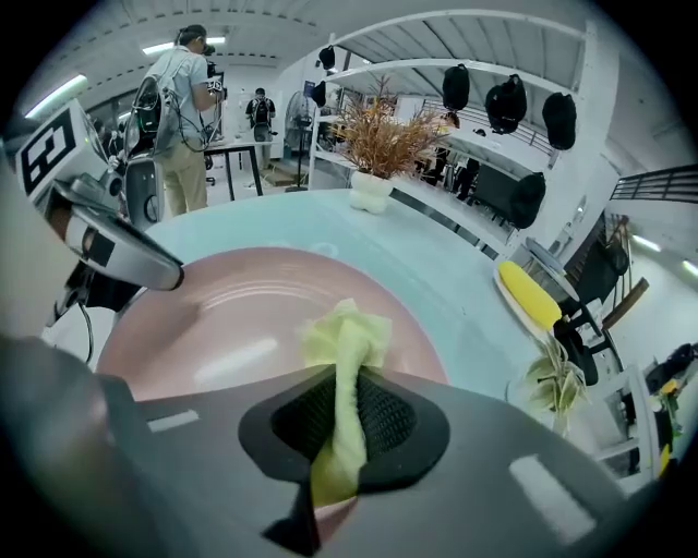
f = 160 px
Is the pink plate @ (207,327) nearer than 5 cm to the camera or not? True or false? False
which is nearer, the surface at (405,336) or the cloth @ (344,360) The cloth @ (344,360)
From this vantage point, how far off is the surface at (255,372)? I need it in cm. 10.5 cm
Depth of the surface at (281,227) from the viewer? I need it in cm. 25.3 cm
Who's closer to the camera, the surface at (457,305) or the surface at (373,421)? The surface at (373,421)
